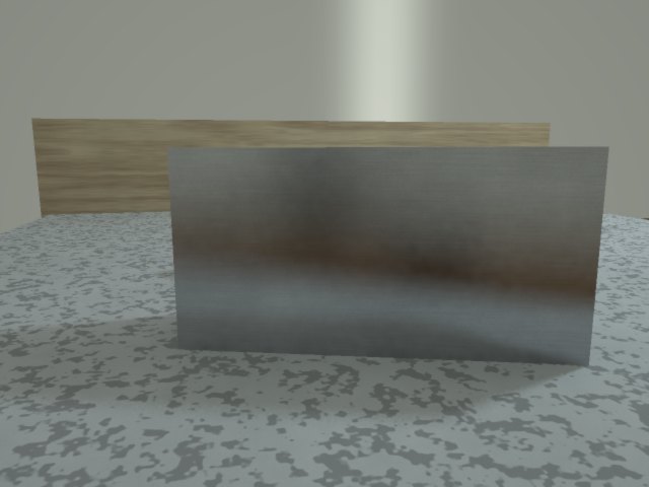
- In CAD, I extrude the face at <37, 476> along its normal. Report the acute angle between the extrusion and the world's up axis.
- 0°
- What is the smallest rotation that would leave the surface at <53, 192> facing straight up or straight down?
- 90°
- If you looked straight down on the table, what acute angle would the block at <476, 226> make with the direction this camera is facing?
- 84°
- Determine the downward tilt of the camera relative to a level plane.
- 10°
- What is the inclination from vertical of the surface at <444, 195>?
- 0°
